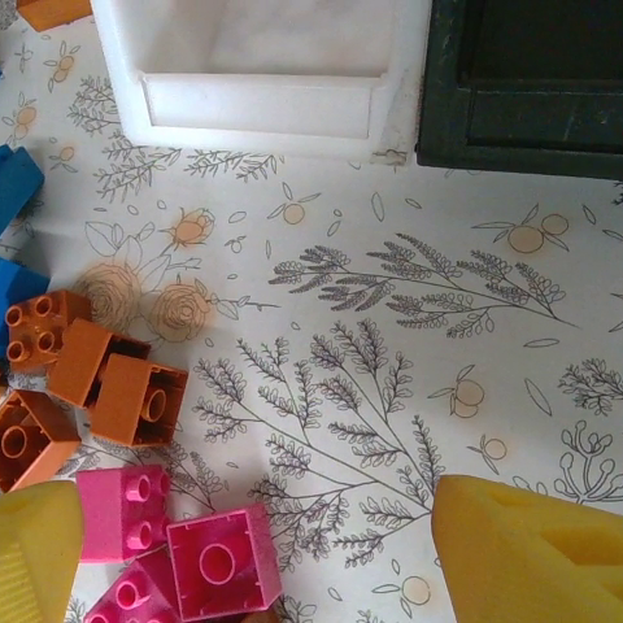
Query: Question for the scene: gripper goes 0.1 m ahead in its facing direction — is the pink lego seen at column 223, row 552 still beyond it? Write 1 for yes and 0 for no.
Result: 0
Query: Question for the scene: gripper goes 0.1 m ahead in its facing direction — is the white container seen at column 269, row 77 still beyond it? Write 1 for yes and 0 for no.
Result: 1
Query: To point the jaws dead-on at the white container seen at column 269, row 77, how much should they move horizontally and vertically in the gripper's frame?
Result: 0.006 m to the right, 0.071 m up.
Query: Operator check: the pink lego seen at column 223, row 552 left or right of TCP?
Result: Left.
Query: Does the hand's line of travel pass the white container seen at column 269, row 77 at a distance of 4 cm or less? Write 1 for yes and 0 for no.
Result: 0
